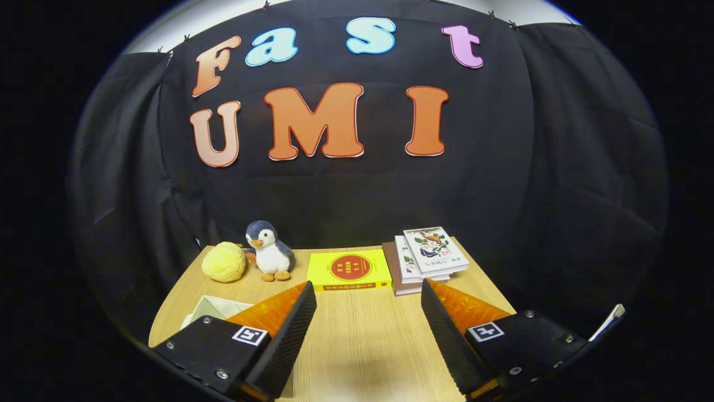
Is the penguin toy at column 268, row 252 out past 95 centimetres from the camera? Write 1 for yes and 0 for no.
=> 0
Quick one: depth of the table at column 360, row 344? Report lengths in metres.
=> 0.395 metres.
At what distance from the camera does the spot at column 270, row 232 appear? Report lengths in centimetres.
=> 62.1 centimetres.
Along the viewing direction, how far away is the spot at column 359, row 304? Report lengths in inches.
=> 20.9 inches.
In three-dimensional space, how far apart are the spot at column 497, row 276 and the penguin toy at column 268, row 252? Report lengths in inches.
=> 49.8 inches.
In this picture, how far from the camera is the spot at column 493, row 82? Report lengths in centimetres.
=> 63.4 centimetres.
